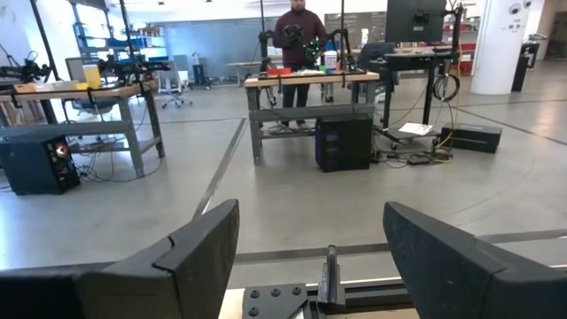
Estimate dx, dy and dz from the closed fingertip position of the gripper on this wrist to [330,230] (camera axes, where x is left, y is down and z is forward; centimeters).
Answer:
(-24.0, 37.1, 152.6)

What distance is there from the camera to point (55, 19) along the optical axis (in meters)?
3.349

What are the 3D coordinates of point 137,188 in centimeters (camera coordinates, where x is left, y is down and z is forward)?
(119.0, 20.8, 229.0)

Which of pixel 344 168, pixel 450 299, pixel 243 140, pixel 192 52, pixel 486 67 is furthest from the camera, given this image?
pixel 192 52

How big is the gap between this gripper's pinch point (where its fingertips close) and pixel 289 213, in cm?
173.1

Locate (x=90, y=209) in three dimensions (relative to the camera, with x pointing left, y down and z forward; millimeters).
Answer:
(1410, 341, 2051)

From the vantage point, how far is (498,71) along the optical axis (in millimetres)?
3673

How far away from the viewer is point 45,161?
2205 millimetres

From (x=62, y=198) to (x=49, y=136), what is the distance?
1.625ft

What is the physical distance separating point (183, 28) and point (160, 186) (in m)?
3.109

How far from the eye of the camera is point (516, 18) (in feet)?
11.234

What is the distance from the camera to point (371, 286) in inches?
10.75

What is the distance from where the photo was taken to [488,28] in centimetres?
353.9

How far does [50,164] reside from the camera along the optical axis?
2.215m

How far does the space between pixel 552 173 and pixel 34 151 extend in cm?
376.4

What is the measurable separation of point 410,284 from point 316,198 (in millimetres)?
1878

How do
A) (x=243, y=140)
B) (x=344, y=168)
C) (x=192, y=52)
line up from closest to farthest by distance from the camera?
(x=344, y=168), (x=243, y=140), (x=192, y=52)

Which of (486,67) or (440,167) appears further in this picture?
(486,67)

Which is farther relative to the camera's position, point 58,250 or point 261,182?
point 261,182

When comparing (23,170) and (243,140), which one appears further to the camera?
(243,140)

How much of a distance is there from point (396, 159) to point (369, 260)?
1.179 m

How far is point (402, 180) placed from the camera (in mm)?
2064

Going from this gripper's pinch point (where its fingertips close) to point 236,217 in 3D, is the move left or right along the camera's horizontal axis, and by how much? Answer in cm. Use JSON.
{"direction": "left", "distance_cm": 2.8}

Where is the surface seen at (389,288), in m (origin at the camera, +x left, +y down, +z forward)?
(-0.098, 0.119, 0.270)

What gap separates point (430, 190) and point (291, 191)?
942 mm

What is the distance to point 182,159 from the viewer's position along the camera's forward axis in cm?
276.3

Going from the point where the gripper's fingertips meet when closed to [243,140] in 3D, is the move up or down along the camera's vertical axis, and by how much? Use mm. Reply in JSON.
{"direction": "up", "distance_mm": 255}
